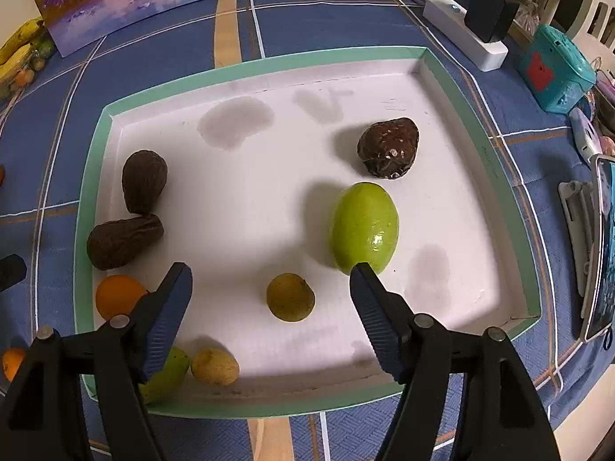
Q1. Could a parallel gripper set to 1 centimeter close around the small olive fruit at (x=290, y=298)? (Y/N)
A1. N

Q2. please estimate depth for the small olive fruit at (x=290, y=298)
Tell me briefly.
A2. The small olive fruit at (x=290, y=298) sits about 13.1 centimeters away.

